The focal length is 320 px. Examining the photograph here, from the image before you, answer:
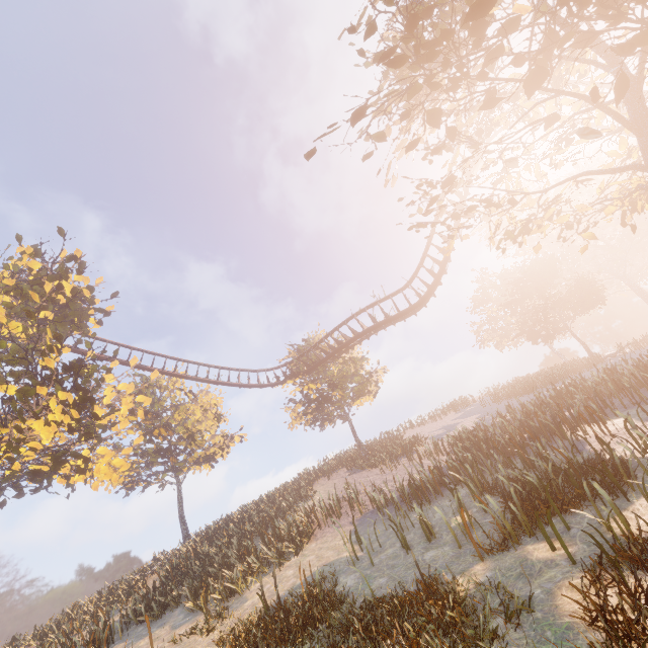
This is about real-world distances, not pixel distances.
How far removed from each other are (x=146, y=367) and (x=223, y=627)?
21334mm

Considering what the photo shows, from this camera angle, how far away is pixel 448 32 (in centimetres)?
541

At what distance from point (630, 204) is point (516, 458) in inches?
357

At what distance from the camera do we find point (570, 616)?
400 centimetres

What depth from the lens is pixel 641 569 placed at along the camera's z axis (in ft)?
14.0

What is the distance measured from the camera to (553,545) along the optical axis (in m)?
5.84

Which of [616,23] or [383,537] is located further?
[383,537]

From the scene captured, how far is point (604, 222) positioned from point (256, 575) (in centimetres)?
4933

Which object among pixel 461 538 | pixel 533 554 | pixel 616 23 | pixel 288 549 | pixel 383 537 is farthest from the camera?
pixel 288 549

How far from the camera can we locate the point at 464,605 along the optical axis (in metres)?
5.26

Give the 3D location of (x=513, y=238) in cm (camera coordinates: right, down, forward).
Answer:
(590, -266, 1006)

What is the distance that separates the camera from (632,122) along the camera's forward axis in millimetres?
6711

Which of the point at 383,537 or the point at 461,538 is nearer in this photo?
the point at 461,538

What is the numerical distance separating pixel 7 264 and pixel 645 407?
2792 centimetres

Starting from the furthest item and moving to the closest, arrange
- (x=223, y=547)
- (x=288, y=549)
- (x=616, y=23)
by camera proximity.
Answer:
(x=223, y=547) > (x=288, y=549) > (x=616, y=23)

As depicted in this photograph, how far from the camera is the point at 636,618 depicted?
359 centimetres

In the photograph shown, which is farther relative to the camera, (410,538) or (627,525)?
(410,538)

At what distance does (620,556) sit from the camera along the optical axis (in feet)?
16.2

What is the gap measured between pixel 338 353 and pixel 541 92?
19183mm

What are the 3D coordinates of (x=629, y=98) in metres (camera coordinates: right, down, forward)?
(6.35, -4.69, 6.74)

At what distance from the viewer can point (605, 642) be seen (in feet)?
11.2

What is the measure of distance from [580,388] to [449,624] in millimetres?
13556

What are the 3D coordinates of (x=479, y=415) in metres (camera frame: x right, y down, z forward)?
(13.18, 7.77, 27.48)
